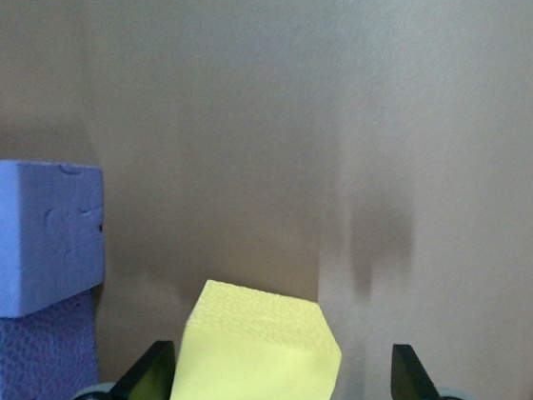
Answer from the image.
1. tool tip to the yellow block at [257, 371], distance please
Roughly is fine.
Roughly 4 centimetres.
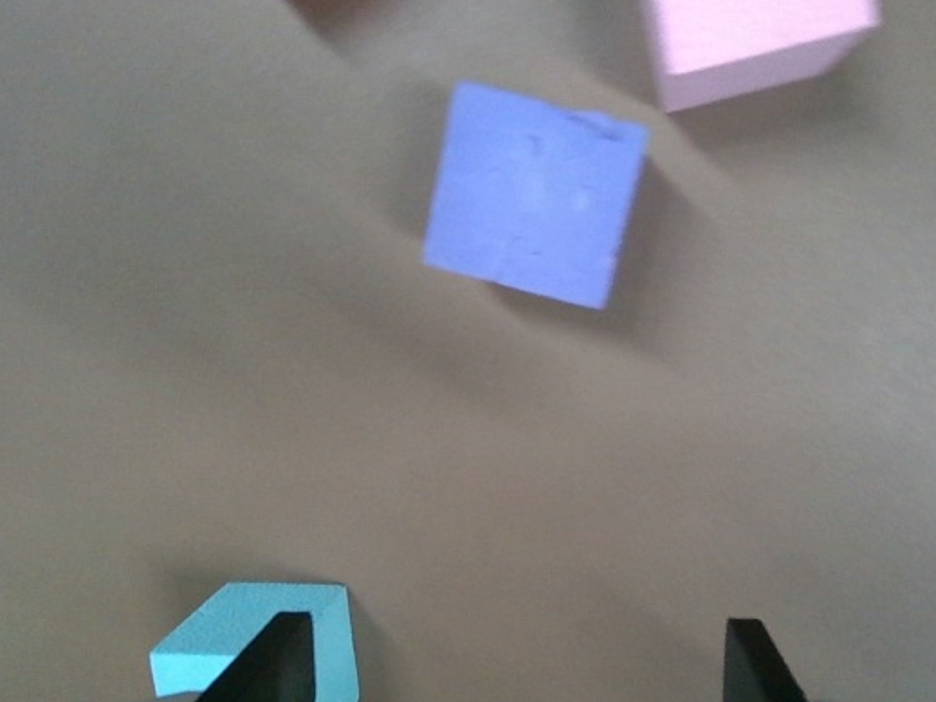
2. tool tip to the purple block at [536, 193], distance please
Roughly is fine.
Roughly 14 centimetres.
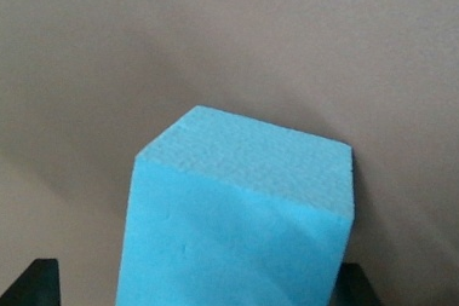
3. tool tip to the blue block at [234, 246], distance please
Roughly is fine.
Roughly 5 centimetres.
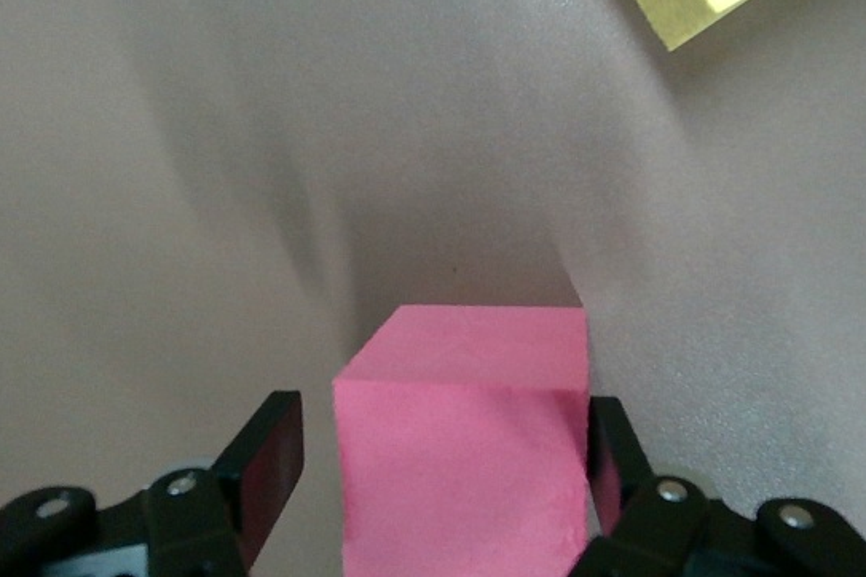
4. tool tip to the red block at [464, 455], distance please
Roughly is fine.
Roughly 3 centimetres.
